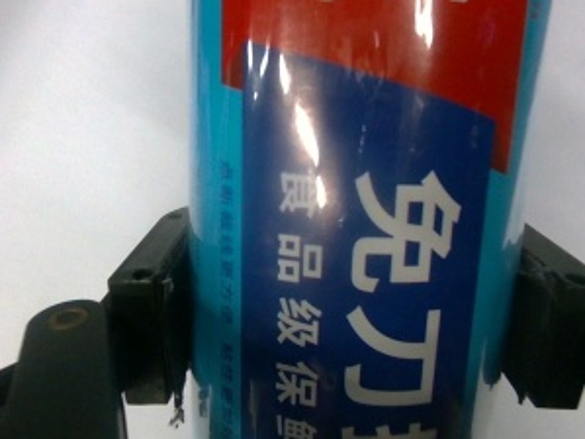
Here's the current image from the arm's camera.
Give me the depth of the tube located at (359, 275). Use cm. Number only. 5.7
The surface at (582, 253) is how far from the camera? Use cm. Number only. 16.5
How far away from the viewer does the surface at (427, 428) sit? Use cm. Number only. 6.5
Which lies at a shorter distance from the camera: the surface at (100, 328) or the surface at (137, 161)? surface at (100, 328)
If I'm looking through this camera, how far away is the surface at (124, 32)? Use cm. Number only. 18.2
